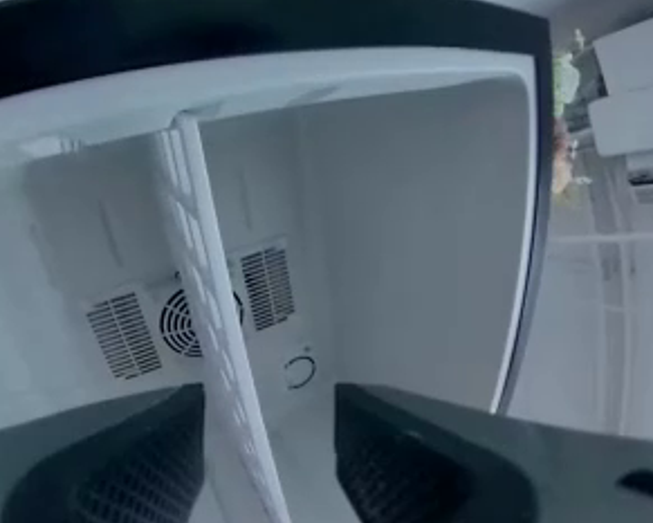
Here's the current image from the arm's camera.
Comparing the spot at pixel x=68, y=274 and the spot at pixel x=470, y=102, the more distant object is the spot at pixel x=68, y=274.
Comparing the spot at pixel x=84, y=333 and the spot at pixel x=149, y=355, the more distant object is the spot at pixel x=149, y=355.
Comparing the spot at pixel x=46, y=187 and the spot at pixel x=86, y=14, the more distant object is the spot at pixel x=46, y=187.
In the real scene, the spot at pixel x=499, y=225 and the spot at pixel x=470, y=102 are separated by 2.7 inches, point to point.
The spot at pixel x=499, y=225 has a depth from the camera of 7.2 inches.
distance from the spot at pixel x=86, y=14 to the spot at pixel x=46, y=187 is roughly 9.0 inches
